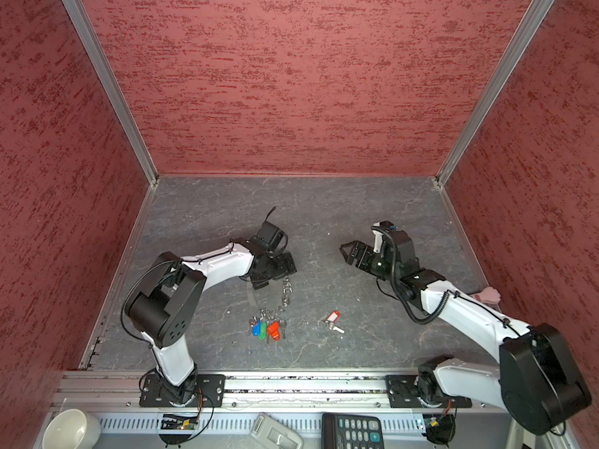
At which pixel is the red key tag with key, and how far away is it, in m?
(334, 317), 0.872 m
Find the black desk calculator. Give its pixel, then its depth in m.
(343, 436), 0.675 m
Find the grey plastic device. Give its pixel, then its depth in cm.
(282, 439), 68.1 cm
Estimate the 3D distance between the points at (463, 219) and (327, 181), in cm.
53.2
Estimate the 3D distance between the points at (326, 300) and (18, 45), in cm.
96.9
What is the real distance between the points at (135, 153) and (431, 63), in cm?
106.3
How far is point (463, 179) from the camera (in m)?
1.154
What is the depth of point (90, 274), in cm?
87.5
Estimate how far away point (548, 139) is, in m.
0.783
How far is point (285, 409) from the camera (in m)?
0.739
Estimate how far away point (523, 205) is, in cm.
85.9
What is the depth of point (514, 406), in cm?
45.5
